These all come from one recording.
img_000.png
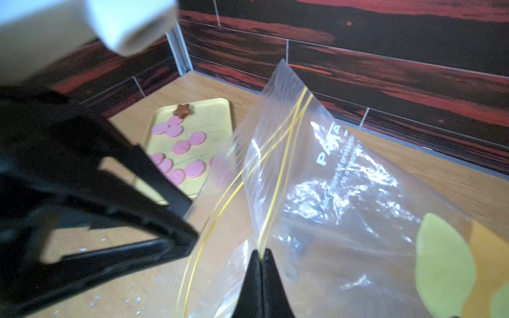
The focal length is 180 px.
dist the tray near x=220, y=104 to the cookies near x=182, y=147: 17.8 cm.
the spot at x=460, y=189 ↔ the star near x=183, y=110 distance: 64.1 cm.
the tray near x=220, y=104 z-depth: 54.0 cm.
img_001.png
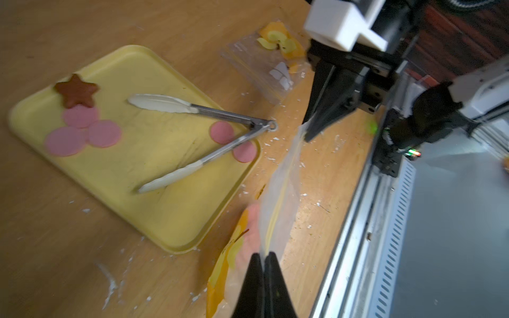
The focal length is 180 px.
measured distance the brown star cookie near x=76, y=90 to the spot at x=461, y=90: 64.4 cm.
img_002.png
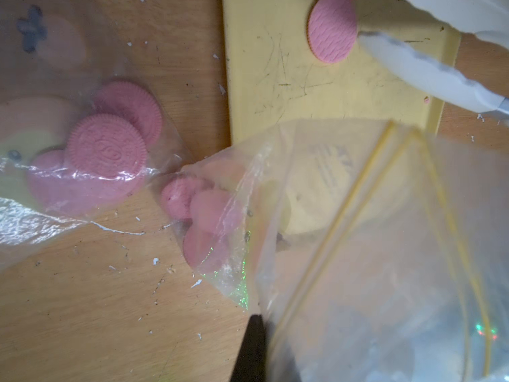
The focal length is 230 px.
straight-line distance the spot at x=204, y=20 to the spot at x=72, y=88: 9.6 cm.
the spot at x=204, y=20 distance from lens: 15.9 cm.
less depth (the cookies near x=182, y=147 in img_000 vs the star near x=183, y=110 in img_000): The cookies.
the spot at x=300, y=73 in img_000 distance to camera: 46.9 cm.
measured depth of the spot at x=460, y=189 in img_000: 33.0 cm.
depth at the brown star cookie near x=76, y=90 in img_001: 26.9 cm.
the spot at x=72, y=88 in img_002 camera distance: 14.8 cm.
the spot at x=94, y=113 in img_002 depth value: 15.6 cm.
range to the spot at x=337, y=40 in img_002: 18.8 cm.
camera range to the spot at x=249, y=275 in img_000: 7.5 cm.
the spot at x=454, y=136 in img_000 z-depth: 36.4 cm.
